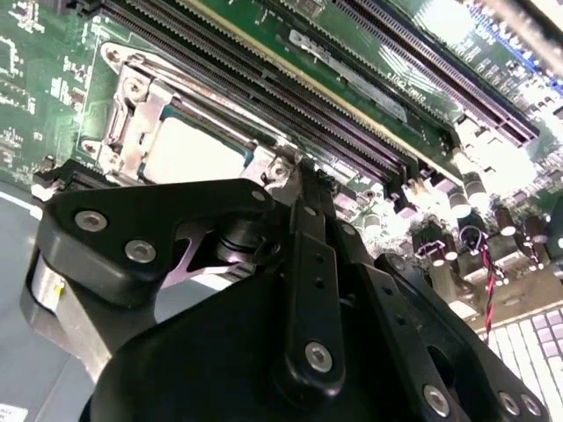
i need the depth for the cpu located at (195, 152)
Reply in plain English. The distance from the camera to the cpu located at (195, 152) is 6.1 inches.
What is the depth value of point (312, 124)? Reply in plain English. In camera coordinates, point (312, 124) has a depth of 5.6 inches.
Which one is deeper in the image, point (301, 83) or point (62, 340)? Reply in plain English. In terms of distance to the camera, between point (62, 340) and point (301, 83) the larger belongs to point (301, 83).
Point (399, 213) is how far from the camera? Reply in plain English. Along the camera's viewing axis, point (399, 213) is 5.9 inches out.
